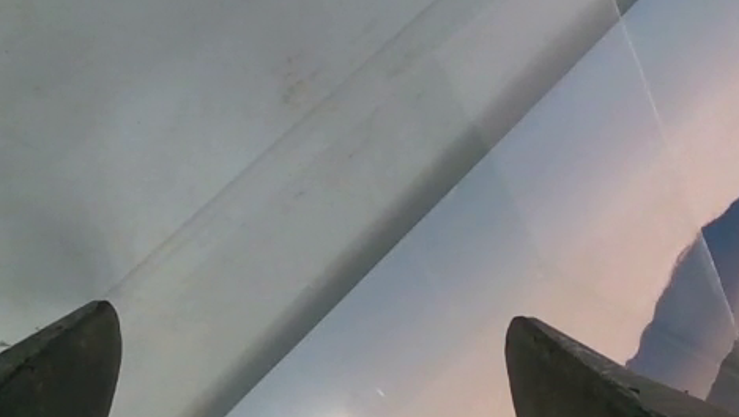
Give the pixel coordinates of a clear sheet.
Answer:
[353,189]

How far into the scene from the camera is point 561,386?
117 mm

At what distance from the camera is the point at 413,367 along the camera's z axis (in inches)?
7.75

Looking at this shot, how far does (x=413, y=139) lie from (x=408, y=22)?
2.9 centimetres

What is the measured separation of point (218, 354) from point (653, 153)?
147 millimetres

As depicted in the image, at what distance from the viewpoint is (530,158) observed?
0.198 meters

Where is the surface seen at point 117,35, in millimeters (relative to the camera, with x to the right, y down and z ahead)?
(-53, -36, 140)

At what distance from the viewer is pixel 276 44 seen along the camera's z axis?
0.513ft

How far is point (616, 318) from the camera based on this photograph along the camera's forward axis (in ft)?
0.761

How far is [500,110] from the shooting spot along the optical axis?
0.621ft

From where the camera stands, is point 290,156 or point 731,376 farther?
point 731,376

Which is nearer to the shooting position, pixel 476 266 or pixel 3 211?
pixel 3 211

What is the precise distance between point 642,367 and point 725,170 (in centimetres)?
7.3

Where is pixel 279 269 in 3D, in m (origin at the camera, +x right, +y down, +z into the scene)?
(-0.023, 0.016, 0.170)

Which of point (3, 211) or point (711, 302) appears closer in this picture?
point (3, 211)

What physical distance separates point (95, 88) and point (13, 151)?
0.070 ft

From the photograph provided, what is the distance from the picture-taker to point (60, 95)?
13.8 centimetres

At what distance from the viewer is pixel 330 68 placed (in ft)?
0.537
